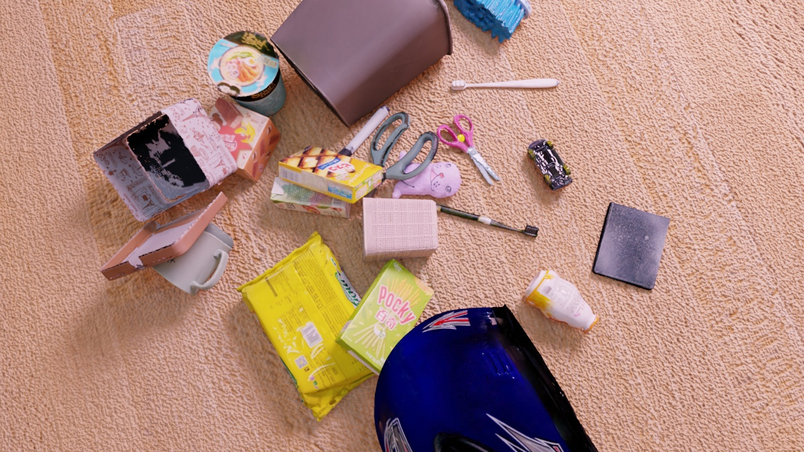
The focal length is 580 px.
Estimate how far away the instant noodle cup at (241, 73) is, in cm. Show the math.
Edges: (247, 31), (247, 109)
Physical size ≈ 12.6 cm
Size in pixels = 109 − 31 = 78 px
Distance from the camera = focal length × physical size ÷ size in pixels = 580 × 12.6 ÷ 78 = 93.7 cm
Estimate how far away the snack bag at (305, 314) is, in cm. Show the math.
Edges: (282, 259), (356, 386)
Physical size ≈ 22.5 cm
Size in pixels = √((356 − 282)² + (386 − 259)²) = 147 px
Distance from the camera = focal length × physical size ÷ size in pixels = 580 × 22.5 ÷ 147 = 88.8 cm
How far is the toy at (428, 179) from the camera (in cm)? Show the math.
Edges: (395, 184), (461, 183)
Physical size ≈ 10.5 cm
Size in pixels = √((461 − 395)² + (184 − 183)²) = 66 px
Distance from the camera = focal length × physical size ÷ size in pixels = 580 × 10.5 ÷ 66 = 92.3 cm
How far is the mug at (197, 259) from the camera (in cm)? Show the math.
Edges: (172, 284), (232, 238)
Physical size ≈ 11.6 cm
Size in pixels = √((232 − 172)² + (284 − 238)²) = 76 px
Distance from the camera = focal length × physical size ÷ size in pixels = 580 × 11.6 ÷ 76 = 88.5 cm
